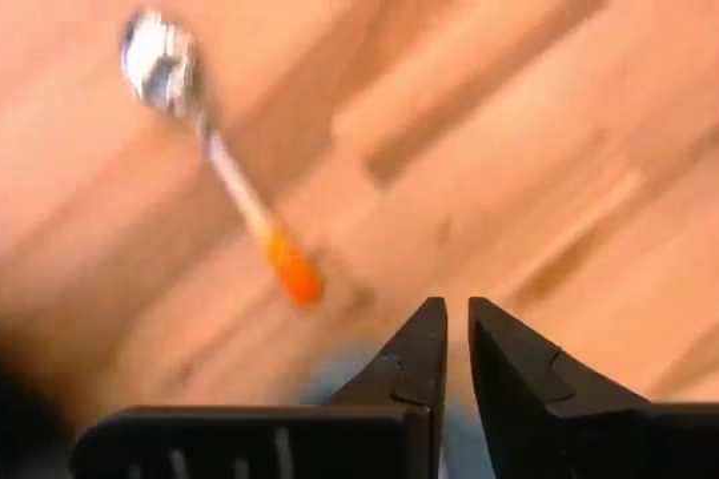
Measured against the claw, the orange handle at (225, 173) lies left.
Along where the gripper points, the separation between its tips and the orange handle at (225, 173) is 12.1 centimetres.
